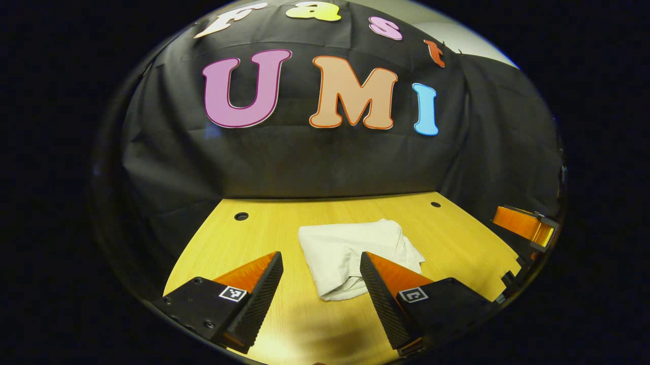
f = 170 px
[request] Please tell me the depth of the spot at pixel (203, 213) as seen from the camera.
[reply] around 0.566 meters
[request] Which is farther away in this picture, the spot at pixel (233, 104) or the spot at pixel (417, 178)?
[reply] the spot at pixel (417, 178)
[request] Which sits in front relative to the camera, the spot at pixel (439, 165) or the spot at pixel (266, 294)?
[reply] the spot at pixel (266, 294)
